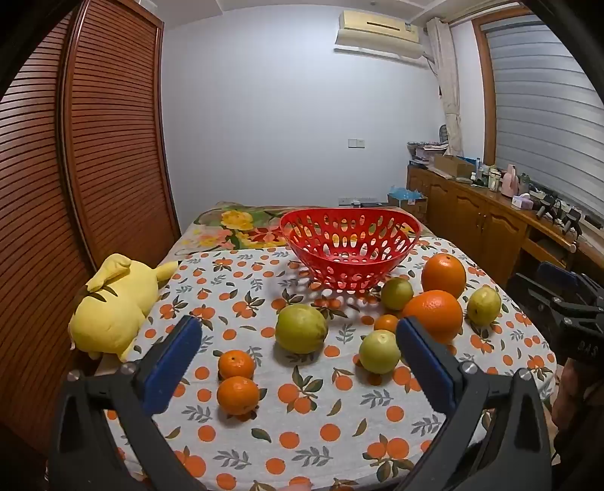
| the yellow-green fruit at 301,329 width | 2.4 inches. |
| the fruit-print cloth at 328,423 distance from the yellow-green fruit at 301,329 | 4.5 inches. |
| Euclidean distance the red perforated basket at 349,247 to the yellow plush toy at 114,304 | 24.9 inches. |
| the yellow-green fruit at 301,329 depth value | 10.1 inches. |
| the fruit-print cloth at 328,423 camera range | 7.6 inches. |
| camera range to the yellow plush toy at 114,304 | 18.5 inches. |
